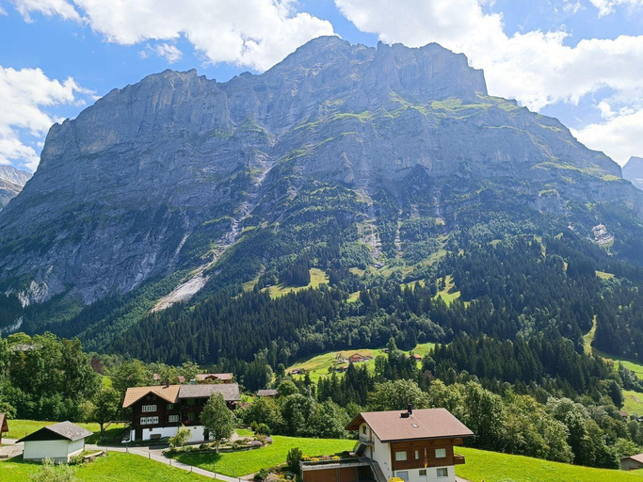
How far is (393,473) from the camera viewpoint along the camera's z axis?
5140cm

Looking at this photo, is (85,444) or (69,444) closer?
(69,444)

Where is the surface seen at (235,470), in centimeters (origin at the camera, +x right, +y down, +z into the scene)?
(-1109, 2983, 5882)

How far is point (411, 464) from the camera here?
51892 millimetres

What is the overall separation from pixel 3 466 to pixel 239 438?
35.0 metres

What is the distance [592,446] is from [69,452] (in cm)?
8245

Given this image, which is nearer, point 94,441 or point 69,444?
point 69,444

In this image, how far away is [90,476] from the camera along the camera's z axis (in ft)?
165

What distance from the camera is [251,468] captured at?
59002 mm

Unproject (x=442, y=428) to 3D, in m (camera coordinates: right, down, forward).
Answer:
(14.08, 22.12, 53.45)

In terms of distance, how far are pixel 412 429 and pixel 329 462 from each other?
11.3 metres

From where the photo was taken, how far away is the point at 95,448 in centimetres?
6678

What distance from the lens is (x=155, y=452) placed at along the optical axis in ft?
225

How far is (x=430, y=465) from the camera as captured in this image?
52448mm

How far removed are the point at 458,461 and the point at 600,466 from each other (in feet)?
144

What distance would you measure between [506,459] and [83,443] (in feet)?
190

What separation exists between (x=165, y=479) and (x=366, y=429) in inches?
984

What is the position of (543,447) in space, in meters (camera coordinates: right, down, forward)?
(34.87, 32.65, 71.94)

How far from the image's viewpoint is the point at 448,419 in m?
55.8

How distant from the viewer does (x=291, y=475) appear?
5494 cm
